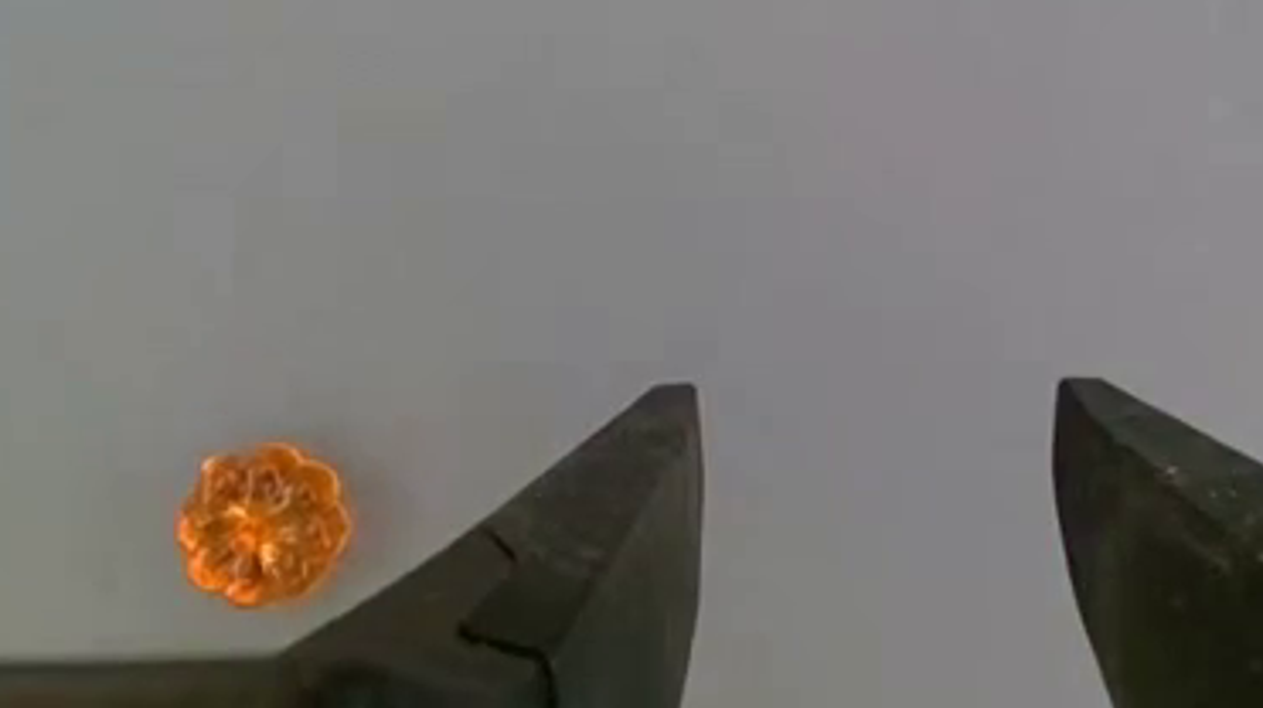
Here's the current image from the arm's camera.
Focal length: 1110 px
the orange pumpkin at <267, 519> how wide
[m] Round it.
I'd put it at 0.02 m.

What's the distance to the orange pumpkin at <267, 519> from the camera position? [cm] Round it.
Approximately 16 cm.

